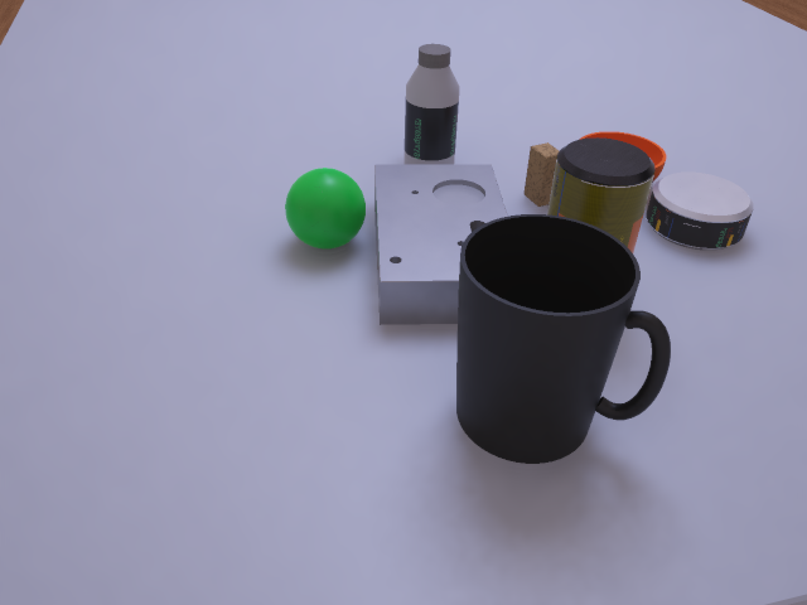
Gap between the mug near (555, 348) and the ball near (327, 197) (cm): 16
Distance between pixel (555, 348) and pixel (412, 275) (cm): 17
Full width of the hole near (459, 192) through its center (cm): 5
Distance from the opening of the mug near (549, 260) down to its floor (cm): 11
